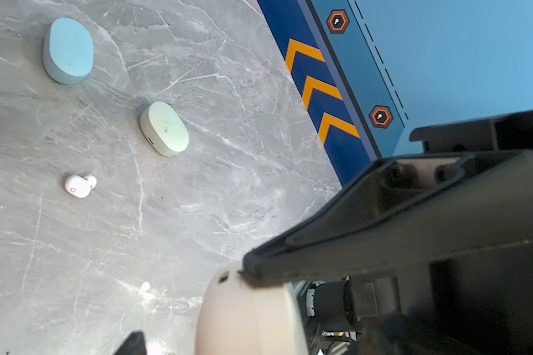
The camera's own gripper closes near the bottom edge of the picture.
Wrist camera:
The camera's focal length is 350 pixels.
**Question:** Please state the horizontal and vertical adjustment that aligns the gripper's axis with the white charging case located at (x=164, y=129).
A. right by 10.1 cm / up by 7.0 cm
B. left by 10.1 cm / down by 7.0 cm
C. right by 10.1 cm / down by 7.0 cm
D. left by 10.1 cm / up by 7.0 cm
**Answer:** B. left by 10.1 cm / down by 7.0 cm

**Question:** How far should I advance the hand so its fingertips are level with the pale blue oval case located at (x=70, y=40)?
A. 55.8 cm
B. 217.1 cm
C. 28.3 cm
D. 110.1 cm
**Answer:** C. 28.3 cm

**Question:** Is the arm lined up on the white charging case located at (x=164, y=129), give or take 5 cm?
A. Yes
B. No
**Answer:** B. No

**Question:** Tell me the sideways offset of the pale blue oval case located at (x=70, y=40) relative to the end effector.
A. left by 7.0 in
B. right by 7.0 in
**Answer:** A. left by 7.0 in

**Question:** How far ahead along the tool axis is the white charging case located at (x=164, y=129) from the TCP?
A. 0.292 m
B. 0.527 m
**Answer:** A. 0.292 m

